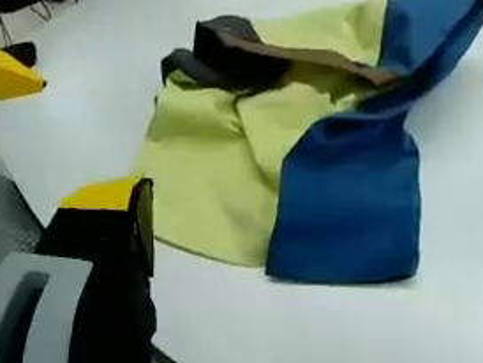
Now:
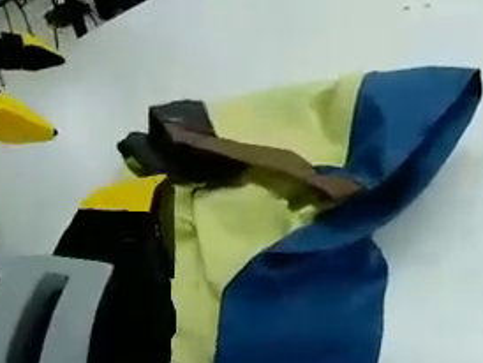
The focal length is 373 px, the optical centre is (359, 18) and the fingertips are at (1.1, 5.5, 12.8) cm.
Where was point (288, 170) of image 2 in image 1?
[330, 63]
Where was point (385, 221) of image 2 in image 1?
[418, 101]
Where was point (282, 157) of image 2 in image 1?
[324, 55]
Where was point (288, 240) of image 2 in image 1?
[338, 115]
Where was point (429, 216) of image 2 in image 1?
[449, 112]
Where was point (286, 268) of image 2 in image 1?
[339, 138]
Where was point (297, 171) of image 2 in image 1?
[338, 64]
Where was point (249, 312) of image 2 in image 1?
[306, 182]
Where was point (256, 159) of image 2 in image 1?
[301, 57]
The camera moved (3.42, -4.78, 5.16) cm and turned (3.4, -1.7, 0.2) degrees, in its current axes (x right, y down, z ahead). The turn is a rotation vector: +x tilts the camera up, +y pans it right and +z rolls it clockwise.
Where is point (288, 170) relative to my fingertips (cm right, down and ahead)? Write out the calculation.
Same point in image 1: (330, 63)
Lens distortion: too large to triangulate
Depth ≈ 22.5 cm
Right of the camera ≈ -4.6 cm
Down from the camera ≈ 9.8 cm
Offset = (right, down, depth) − fingertips = (-4.6, 9.8, 22.5) − (1.1, 5.5, 12.8) = (-5.7, 4.3, 9.7) cm
Is that point where the fingertips would close? no
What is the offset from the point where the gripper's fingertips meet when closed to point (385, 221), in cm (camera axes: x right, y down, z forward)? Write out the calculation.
Same point in image 1: (418, 101)
Lens distortion: too large to triangulate
Depth ≈ 19.3 cm
Right of the camera ≈ 1.5 cm
Down from the camera ≈ 11.7 cm
Offset = (right, down, depth) − fingertips = (1.5, 11.7, 19.3) − (1.1, 5.5, 12.8) = (0.4, 6.2, 6.5) cm
Is that point where the fingertips would close? no
